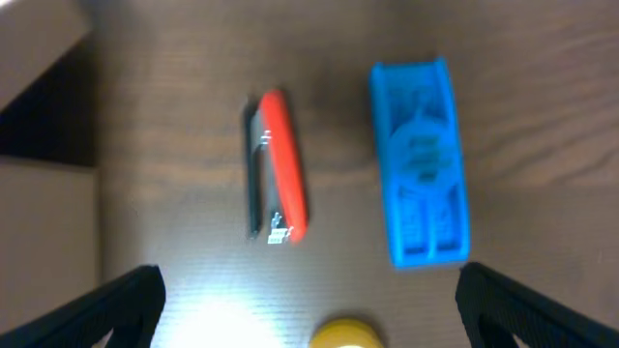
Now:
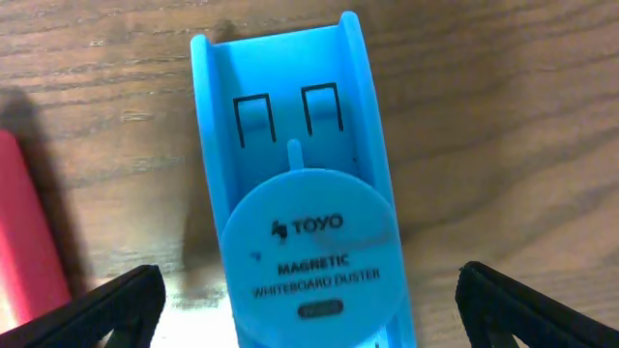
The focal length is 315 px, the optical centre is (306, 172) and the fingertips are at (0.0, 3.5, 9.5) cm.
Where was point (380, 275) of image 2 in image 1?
[450, 165]
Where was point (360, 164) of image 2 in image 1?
[444, 118]
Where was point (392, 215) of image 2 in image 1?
[456, 140]
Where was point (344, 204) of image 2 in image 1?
[437, 134]
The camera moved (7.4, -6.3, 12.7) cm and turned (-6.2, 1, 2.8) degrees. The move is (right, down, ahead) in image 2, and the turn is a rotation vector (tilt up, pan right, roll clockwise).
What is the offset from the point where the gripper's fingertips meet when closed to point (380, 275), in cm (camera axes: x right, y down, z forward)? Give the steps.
In image 1: (450, 165)
Lens distortion: small
Corrected for the turn = (450, 165) rotated by (6.2, -1, -2.8) degrees = (443, 124)
Parallax in y = 124 - 275 = -151 px
Pixels from centre = 124 - 172 = -48 px
Depth = (focal length * move down - pixels from centre * move ahead) / parallax = (315 * (-6.3) - (-48) * 12.7) / (-151) = (-1984.5 - (-609.6)) / (-151) = -1374.9 / (-151) = 9.1 cm
Right of the camera = (x - centre x) * depth / focal length = (380 - 306) * 9.1 / 315 = 2.1 cm
Down from the camera = (y - centre y) * depth / focal length = (275 - 172) * 9.1 / 315 = 3.0 cm
From the fingertips = (right, down, depth) - fingertips = (2.1, 3.0, 9.1) - (0.0, 3.5, 9.5) = (2.1, -0.5, -0.4) cm
Between the fingers? maybe
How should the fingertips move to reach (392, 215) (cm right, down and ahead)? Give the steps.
In image 1: (456, 140)
Lens distortion: small
Corrected for the turn = (456, 140) rotated by (6.2, -1, -2.8) degrees = (449, 98)
Parallax in y = 98 - 215 = -117 px
Pixels from centre = 98 - 172 = -74 px
Depth = (focal length * move down - pixels from centre * move ahead) / parallax = (315 * (-6.3) - (-74) * 12.7) / (-117) = (-1984.5 - (-939.8)) / (-117) = -1044.7 / (-117) = 8.9 cm
Right of the camera = (x - centre x) * depth / focal length = (392 - 306) * 8.9 / 315 = 2.4 cm
Down from the camera = (y - centre y) * depth / focal length = (215 - 172) * 8.9 / 315 = 1.2 cm
From the fingertips = (right, down, depth) - fingertips = (2.4, 1.2, 8.9) - (0.0, 3.5, 9.5) = (2.4, -2.3, -0.6) cm
Between the fingers? no
